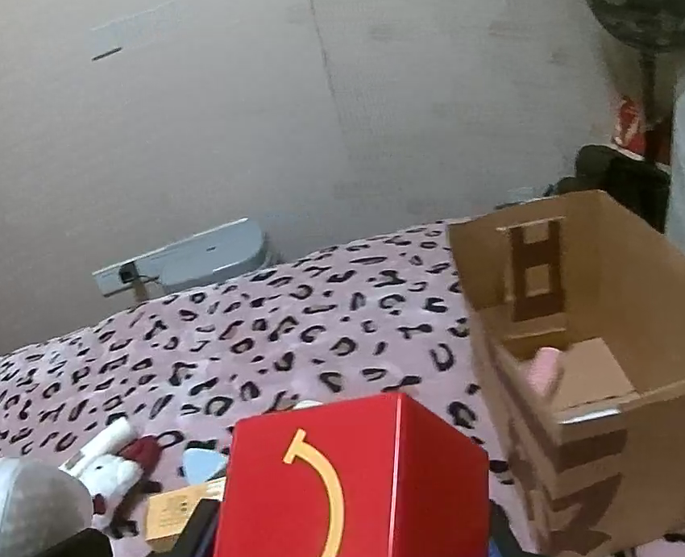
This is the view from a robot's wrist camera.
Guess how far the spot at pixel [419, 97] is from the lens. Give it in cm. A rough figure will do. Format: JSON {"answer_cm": 130}
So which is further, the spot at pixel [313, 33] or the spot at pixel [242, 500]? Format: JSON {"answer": "spot at pixel [313, 33]"}
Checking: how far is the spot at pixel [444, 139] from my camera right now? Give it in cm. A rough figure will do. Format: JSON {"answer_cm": 136}
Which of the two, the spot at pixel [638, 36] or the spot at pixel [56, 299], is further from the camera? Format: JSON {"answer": "spot at pixel [56, 299]"}
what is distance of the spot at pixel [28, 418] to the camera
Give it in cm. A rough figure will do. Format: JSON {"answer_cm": 57}
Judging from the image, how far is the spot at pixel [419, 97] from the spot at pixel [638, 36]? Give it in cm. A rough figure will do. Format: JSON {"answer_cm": 63}
